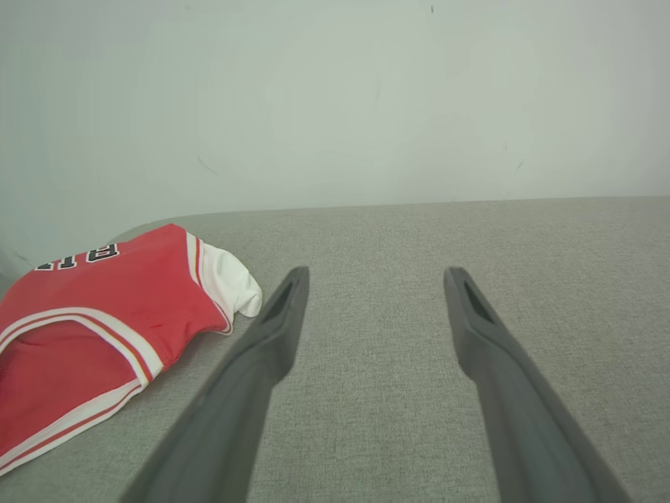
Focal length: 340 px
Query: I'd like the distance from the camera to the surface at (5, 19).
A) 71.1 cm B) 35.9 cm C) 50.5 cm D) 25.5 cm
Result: C
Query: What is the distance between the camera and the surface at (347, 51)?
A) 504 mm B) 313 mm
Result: A
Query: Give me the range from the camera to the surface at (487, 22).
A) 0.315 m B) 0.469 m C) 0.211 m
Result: B
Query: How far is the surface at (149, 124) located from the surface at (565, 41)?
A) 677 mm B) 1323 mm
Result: A
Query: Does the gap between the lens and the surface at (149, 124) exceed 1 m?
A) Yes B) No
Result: B
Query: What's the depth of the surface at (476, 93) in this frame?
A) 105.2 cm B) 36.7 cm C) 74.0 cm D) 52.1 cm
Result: D
